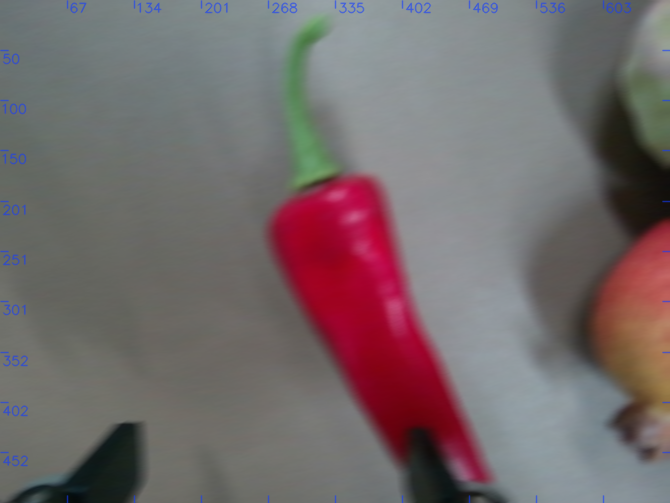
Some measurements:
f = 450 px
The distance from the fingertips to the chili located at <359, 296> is 0.07 meters.
